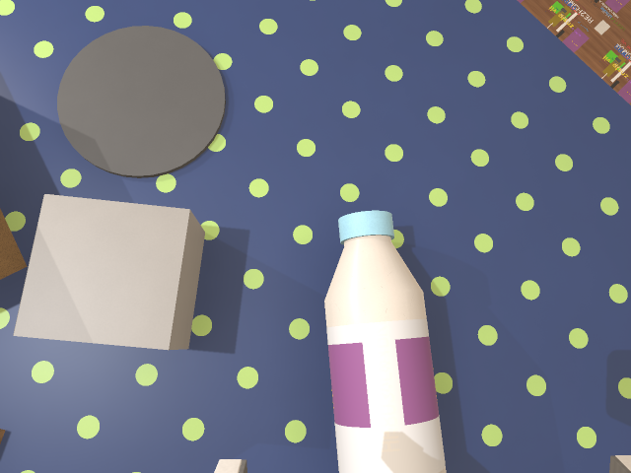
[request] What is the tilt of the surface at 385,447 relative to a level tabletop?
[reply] around 14 deg
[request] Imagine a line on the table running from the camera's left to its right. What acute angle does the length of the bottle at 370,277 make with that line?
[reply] around 85 deg
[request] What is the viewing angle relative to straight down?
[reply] around 13 deg
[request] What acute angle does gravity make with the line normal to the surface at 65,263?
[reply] around 0 deg
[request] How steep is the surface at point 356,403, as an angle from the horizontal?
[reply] around 42 deg
